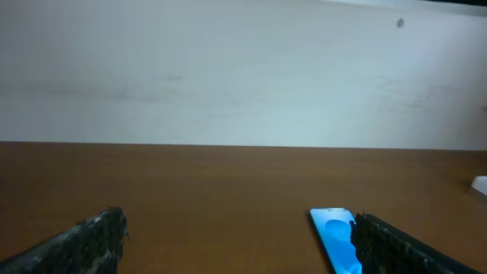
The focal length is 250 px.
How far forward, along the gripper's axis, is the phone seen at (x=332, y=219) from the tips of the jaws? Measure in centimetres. 23.5
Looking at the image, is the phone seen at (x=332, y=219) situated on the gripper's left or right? right
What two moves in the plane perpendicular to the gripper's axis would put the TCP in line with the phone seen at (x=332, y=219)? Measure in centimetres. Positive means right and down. 14.6, 22.9
